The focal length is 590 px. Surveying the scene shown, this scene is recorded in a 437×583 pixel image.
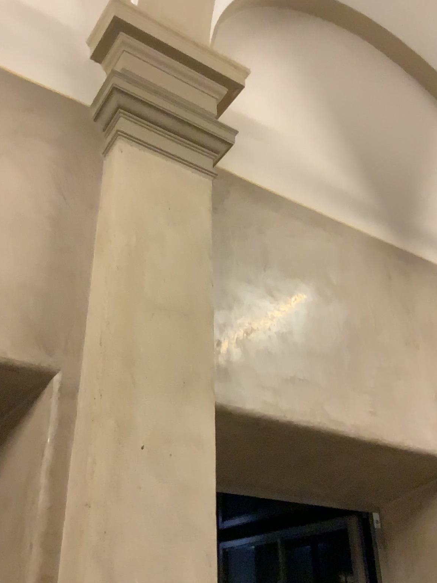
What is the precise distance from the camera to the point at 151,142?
299 cm

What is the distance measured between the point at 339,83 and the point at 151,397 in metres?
3.57

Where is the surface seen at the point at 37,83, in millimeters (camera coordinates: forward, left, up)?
(2986, 911, 1042)

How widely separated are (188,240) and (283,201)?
1.07 metres

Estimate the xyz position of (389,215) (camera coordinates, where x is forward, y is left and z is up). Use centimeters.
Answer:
(442, -127, 56)

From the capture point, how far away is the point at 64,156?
9.45 ft

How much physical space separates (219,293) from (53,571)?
153 cm

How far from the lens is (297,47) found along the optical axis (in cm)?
480

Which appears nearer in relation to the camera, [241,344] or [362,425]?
[241,344]

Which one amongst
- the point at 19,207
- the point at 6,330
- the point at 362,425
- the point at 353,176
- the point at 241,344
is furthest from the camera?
the point at 353,176

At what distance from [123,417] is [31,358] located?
45 cm

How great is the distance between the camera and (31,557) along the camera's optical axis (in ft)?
6.58

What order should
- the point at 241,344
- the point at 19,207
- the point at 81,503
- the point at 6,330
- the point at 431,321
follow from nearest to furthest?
1. the point at 81,503
2. the point at 6,330
3. the point at 19,207
4. the point at 241,344
5. the point at 431,321

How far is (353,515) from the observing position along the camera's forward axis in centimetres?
371

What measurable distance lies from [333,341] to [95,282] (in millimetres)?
1490

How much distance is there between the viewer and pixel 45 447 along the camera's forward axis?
220 centimetres

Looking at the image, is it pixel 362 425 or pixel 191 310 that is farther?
pixel 362 425

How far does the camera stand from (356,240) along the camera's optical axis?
3.99 meters

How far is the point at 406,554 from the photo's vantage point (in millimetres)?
3572

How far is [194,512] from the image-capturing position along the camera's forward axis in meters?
2.19

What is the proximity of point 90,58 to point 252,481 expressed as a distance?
2507mm

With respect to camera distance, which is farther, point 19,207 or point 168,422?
point 19,207

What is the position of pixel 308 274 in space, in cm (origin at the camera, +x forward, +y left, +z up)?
(354, -54, 10)
